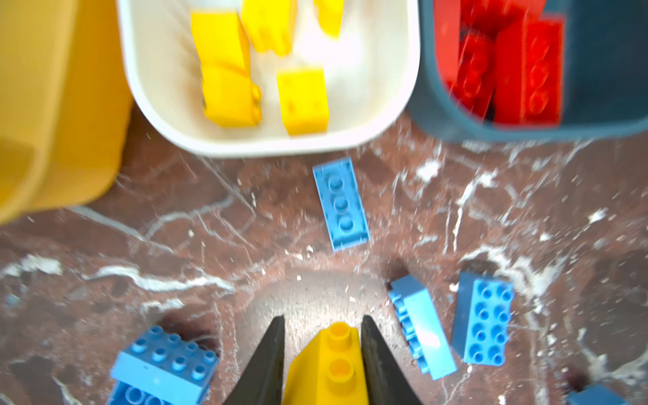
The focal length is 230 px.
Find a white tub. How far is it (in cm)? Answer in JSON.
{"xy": [370, 62], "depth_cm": 18.1}
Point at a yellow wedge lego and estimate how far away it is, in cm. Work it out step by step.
Position in the image: (302, 86)
Endpoints: (280, 104), (326, 98)
Apparent size = √((326 - 280)² + (104 - 98)²) = 46 px
Real size ≈ 3.1 cm
Depth = focal length × real size / apparent size = 230 × 3.1 / 46 = 15.5 cm
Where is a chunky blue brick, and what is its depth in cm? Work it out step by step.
Position in the image: (336, 183)
Endpoints: (331, 162), (352, 246)
Apparent size = √((352 - 331)² + (246 - 162)²) = 87 px
Real size ≈ 6.6 cm
Depth = focal length × real size / apparent size = 230 × 6.6 / 87 = 17.4 cm
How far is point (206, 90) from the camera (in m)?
0.157
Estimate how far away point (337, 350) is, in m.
0.075
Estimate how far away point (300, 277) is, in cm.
19.7
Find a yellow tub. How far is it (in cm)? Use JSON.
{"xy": [66, 100], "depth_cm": 12.7}
